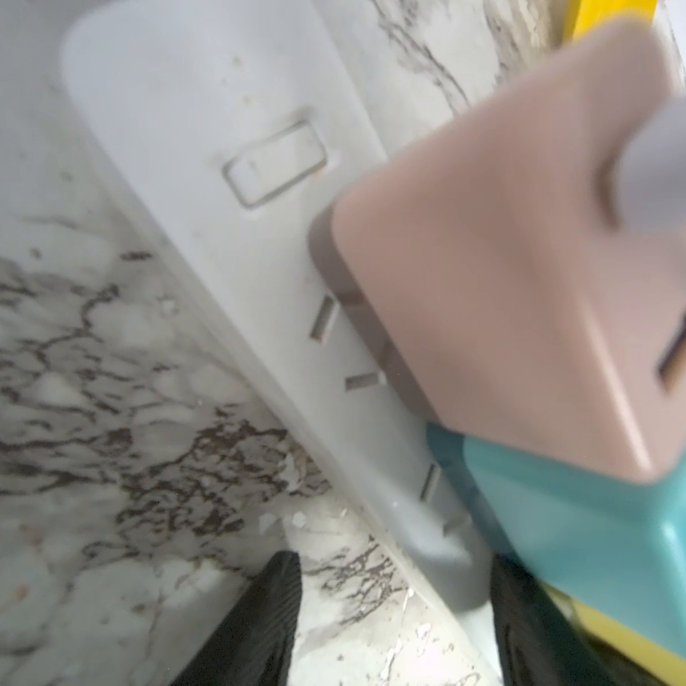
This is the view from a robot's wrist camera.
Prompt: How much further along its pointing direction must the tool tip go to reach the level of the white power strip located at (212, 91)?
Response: Something like 2.9 centimetres.

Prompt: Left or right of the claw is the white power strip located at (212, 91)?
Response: Easy: left.

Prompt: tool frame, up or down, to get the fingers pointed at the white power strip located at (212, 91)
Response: It's up in the gripper's frame.

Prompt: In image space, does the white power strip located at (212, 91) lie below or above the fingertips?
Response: The white power strip located at (212, 91) appears above the fingertips in the photo.

